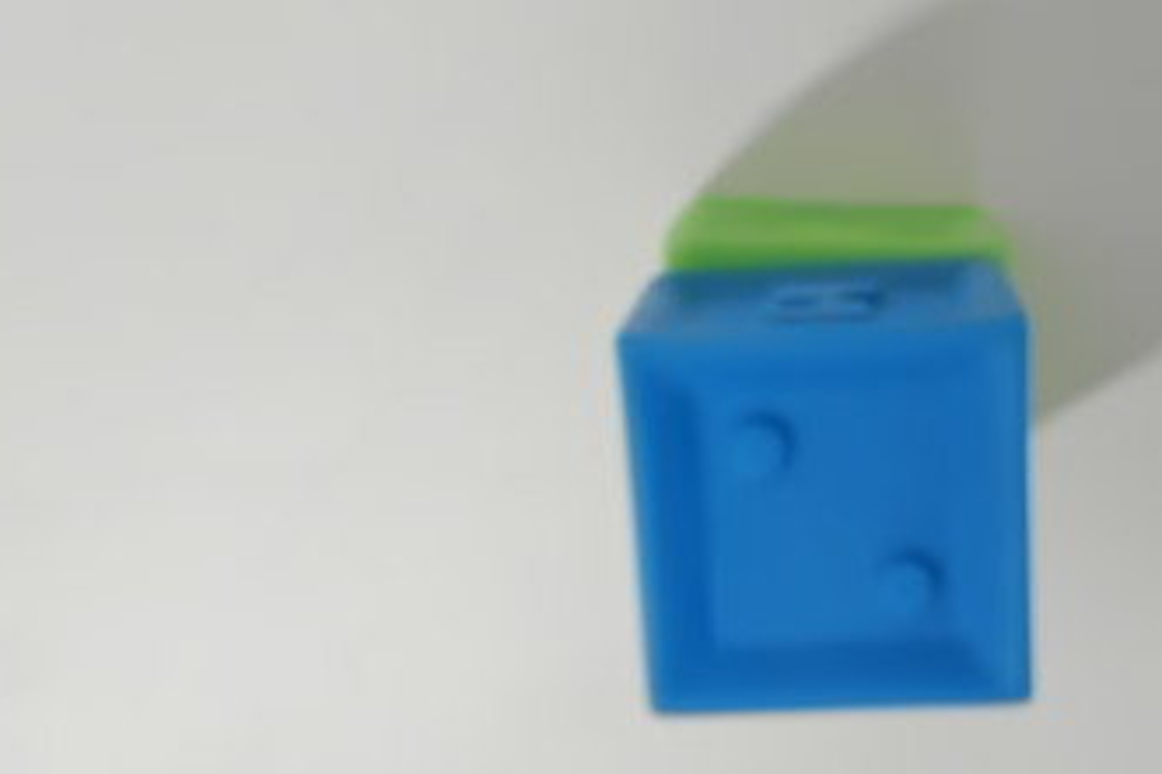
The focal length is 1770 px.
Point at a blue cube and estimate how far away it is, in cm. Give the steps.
Location: (831, 415)
Edges: (636, 493), (1024, 478)
Apparent span = sqrt((1024 - 636)^2 + (493 - 478)^2) = 388 px
True span ≈ 5.1 cm
Depth = focal length * true span / apparent span = 1770 * 5.1 / 388 = 23.3 cm
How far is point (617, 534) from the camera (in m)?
0.35
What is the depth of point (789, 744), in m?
0.36
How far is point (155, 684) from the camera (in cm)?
35.7
